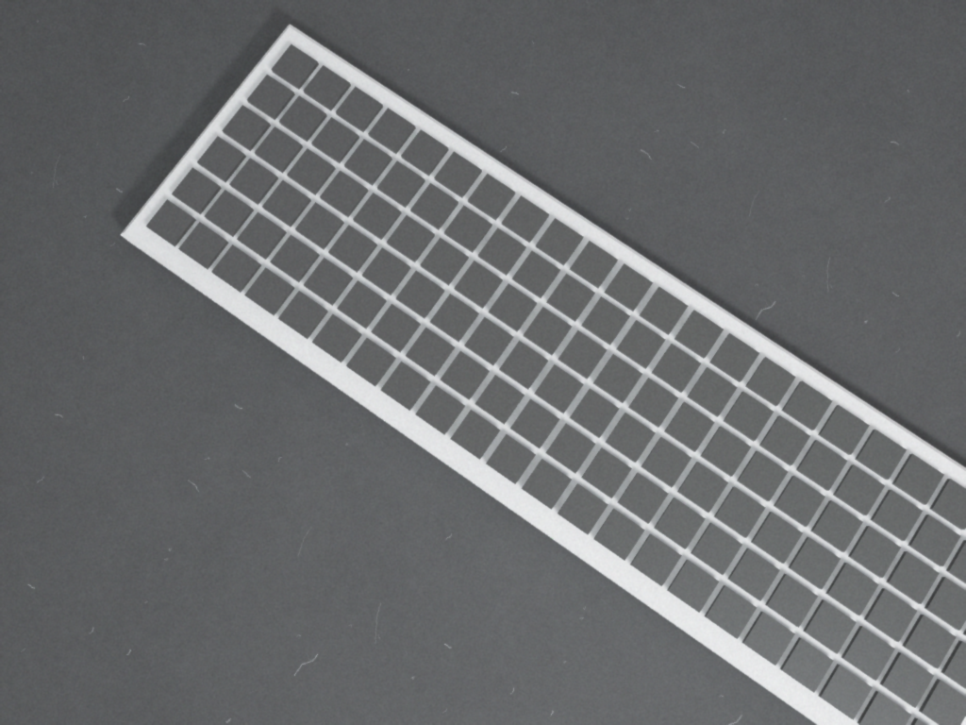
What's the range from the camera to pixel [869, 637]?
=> About 37.7 centimetres from the camera.
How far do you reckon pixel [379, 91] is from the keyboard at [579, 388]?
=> Close to 17.1 centimetres.
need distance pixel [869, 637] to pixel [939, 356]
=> Somewhere around 13.5 centimetres.
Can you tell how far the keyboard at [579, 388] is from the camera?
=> The depth is 39.6 centimetres.
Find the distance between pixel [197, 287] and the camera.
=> Roughly 40.8 centimetres.
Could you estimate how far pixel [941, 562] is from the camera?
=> That's 38.3 centimetres.
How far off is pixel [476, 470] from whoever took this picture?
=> Somewhere near 39.2 centimetres.
